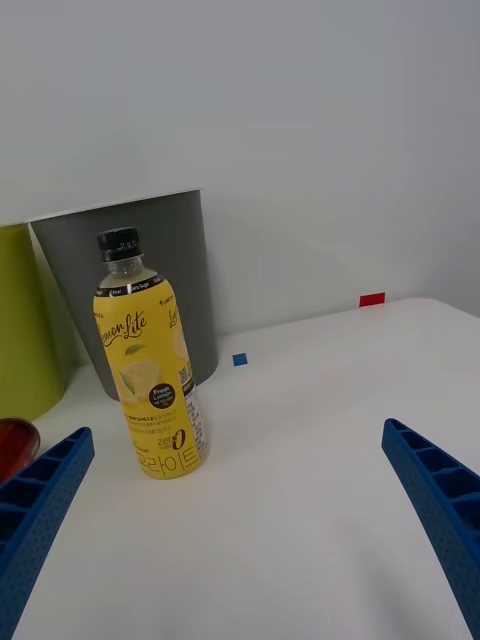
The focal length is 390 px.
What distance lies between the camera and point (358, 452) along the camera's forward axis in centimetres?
32.6

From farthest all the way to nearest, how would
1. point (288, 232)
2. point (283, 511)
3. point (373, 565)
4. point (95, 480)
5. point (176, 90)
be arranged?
1. point (288, 232)
2. point (176, 90)
3. point (95, 480)
4. point (283, 511)
5. point (373, 565)

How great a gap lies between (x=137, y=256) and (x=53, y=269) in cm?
18.6

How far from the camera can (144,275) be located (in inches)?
11.45

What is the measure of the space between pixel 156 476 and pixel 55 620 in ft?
0.388

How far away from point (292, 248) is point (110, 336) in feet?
1.267

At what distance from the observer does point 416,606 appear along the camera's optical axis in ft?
0.676

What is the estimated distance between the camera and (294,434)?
36.3 centimetres

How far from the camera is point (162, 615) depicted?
0.224m

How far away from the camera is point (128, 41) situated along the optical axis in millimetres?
482

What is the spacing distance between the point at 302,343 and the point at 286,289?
0.112 metres

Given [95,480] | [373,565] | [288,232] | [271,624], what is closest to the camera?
[271,624]

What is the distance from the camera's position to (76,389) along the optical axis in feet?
1.772

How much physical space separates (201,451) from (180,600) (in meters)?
0.121

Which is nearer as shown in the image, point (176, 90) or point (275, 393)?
point (275, 393)

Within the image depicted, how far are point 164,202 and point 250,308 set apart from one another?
0.274 m

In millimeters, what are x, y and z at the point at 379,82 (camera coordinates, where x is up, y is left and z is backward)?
(329, -194, -536)

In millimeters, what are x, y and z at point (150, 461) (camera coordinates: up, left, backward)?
(-117, 73, -326)

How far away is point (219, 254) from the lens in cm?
59.7

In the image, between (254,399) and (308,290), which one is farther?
(308,290)

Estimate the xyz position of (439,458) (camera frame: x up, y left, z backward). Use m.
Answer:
(-0.043, -0.062, -0.121)

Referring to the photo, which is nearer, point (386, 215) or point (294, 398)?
point (294, 398)

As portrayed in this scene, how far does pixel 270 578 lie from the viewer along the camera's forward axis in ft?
0.769
